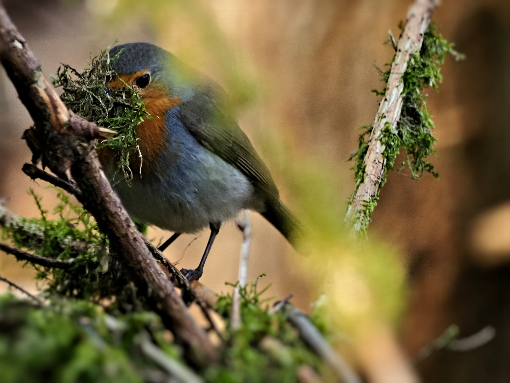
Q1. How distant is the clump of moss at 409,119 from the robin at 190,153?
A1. 0.107 metres

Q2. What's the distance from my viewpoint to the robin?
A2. 0.397 metres

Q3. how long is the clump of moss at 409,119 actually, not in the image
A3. 0.095 metres

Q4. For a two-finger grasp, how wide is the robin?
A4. 0.070 metres

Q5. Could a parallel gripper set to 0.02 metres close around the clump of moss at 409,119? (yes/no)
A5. no

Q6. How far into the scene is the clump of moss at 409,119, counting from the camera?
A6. 0.360 metres

